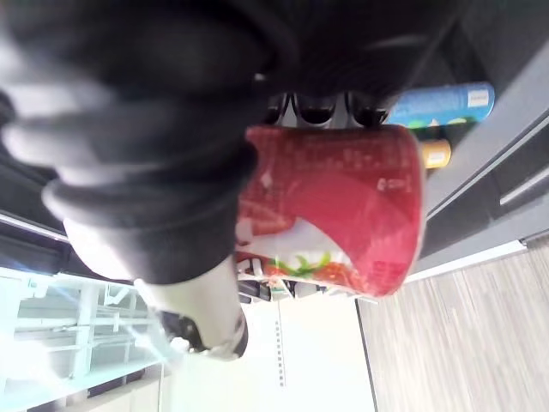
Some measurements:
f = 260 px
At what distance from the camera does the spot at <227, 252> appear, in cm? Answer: around 7.3 cm
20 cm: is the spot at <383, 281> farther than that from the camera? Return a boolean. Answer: false
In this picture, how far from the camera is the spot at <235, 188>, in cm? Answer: around 6.1 cm
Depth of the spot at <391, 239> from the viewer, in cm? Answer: around 8.6 cm
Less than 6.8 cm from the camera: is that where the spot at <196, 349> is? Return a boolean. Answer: false
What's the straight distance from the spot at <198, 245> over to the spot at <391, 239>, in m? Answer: around 0.062 m
